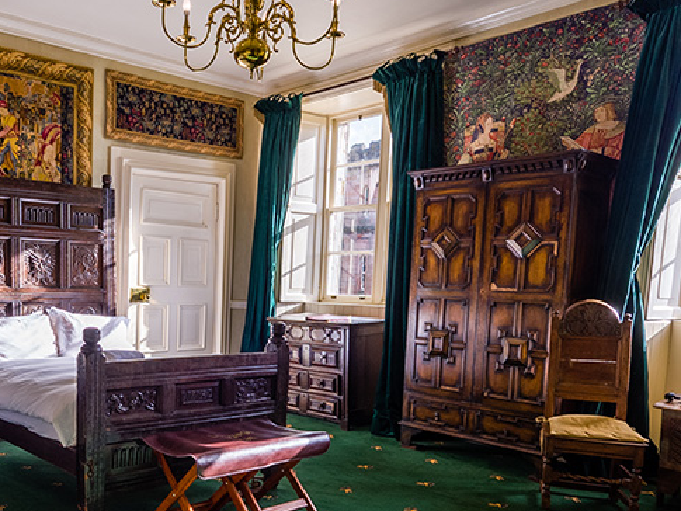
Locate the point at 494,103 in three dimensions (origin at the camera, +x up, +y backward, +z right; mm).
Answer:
(1157, -5958, 1129)

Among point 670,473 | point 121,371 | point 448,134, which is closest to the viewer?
point 121,371

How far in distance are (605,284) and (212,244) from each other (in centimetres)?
381

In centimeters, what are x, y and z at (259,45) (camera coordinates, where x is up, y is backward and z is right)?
(94, -322, -41)

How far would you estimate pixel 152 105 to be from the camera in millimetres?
6617

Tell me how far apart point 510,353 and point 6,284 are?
3984mm

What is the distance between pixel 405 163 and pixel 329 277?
170cm

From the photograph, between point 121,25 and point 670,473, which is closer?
point 670,473

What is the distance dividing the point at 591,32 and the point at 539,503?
331 centimetres

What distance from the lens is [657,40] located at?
509 cm

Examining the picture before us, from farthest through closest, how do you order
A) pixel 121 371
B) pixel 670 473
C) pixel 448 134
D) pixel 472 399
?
pixel 448 134 > pixel 472 399 > pixel 670 473 > pixel 121 371

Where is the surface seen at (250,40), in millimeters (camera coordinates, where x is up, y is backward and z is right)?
(959, -3199, -443)

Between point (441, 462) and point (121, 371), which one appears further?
point (441, 462)

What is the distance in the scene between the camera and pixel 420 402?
557 centimetres

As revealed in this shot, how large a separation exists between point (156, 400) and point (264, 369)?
32.0 inches

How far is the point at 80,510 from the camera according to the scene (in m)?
3.38

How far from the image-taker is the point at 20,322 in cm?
491

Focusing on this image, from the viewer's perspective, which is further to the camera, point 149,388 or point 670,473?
point 670,473

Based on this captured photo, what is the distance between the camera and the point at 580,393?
15.3 feet

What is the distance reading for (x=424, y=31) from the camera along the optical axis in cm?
628

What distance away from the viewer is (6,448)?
4.79 m

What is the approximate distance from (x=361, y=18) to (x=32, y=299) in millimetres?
3596

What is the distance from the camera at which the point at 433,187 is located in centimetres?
573
